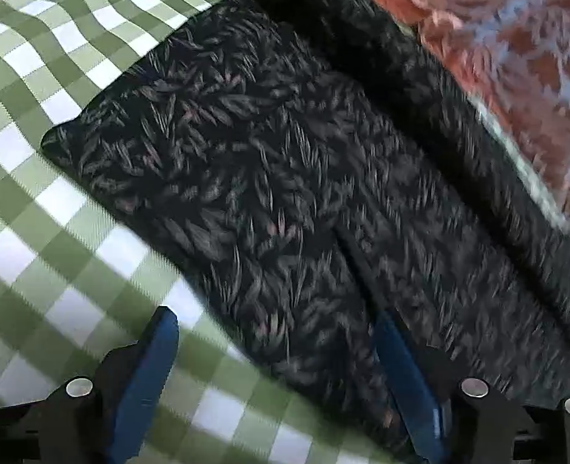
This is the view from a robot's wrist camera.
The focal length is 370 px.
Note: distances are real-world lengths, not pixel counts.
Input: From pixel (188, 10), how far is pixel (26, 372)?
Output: 0.200 metres
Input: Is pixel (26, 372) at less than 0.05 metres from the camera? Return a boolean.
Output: false
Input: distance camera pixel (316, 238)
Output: 0.151 metres
